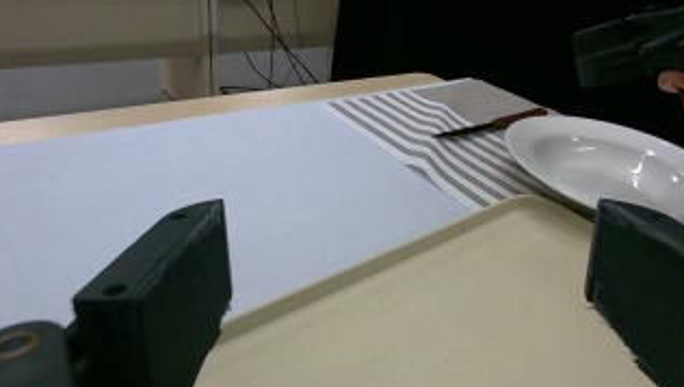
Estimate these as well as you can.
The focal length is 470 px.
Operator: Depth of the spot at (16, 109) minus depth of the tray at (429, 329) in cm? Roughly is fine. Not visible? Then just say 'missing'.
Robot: 183 centimeters
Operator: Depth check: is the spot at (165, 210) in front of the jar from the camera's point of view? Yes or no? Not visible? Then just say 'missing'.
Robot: missing
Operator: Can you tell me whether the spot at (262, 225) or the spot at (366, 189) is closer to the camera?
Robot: the spot at (262, 225)
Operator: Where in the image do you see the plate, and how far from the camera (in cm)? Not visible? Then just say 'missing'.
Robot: (615, 163), 47 centimeters
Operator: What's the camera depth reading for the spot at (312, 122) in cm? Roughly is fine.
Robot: 53 centimeters
